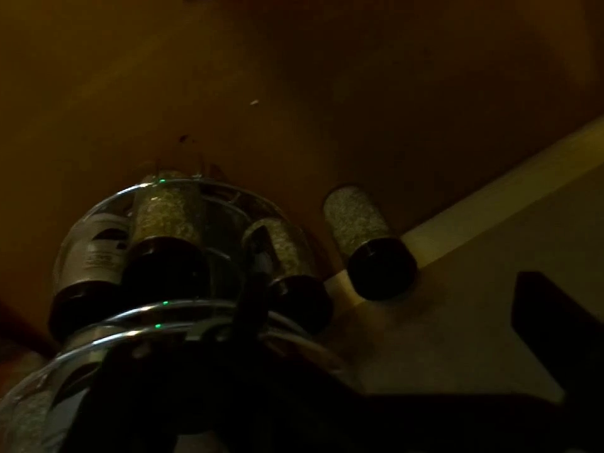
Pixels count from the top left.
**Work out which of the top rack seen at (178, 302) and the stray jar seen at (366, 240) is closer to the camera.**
top rack

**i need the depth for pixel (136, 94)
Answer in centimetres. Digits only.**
29.3

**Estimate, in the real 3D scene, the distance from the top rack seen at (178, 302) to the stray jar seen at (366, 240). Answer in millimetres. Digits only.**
140

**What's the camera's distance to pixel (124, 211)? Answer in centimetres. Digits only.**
31.0

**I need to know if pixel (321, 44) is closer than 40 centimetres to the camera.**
yes

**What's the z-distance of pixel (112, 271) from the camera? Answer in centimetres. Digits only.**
26.7

